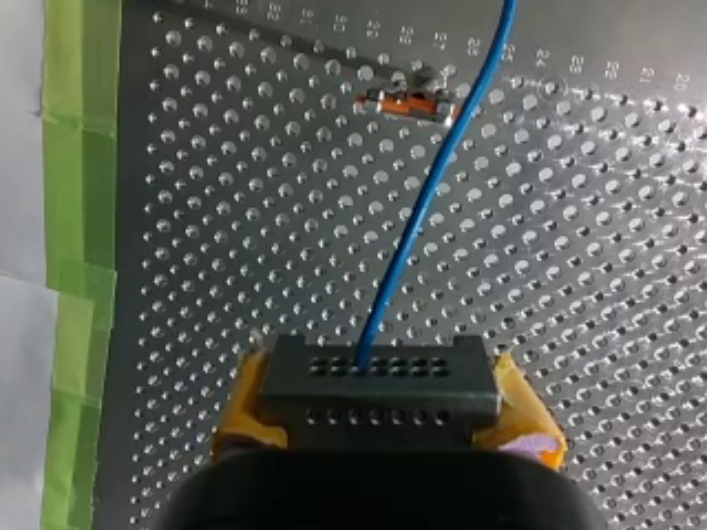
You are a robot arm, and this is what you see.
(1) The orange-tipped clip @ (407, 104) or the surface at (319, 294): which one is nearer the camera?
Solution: Out of the orange-tipped clip @ (407, 104) and the surface at (319, 294), closest to the camera is the orange-tipped clip @ (407, 104).
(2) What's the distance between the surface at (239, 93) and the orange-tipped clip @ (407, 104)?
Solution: The Euclidean distance from the surface at (239, 93) to the orange-tipped clip @ (407, 104) measures 7.8 in.
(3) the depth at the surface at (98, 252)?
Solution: The picture puts the surface at (98, 252) at a depth of 18.4 in.
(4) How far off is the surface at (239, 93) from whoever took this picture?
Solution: The surface at (239, 93) appears at a camera distance of 16.5 in.
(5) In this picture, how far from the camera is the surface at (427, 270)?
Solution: From the viewpoint of this photo, the surface at (427, 270) is 17.2 in away.
